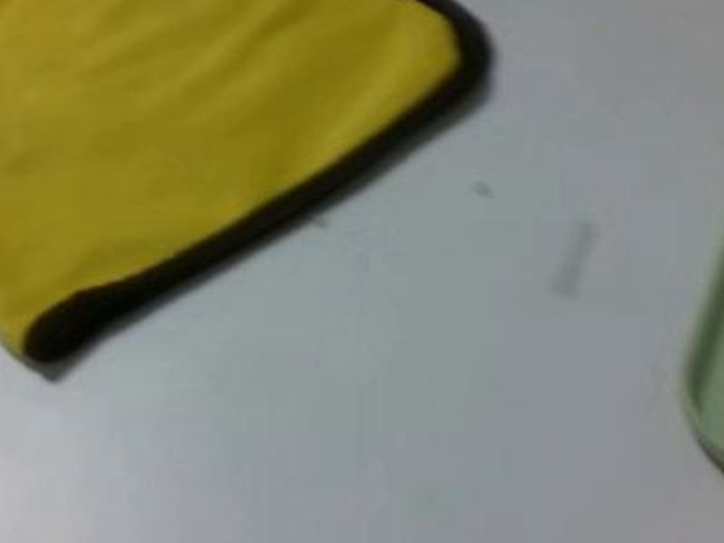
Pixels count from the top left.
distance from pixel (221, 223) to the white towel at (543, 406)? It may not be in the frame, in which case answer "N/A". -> N/A
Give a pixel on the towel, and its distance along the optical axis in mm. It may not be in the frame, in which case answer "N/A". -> (128, 64), 511 mm
